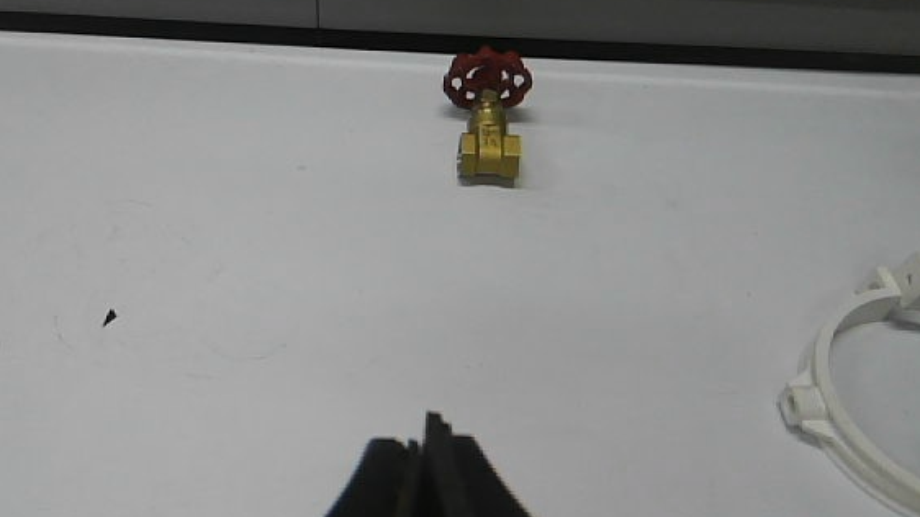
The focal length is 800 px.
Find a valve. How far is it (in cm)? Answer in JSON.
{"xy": [488, 80], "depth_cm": 47.3}
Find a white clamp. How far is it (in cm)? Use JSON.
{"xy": [902, 293], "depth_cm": 40.5}
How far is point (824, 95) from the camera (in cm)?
52.2
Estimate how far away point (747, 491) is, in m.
0.347
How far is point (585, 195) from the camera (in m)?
0.457
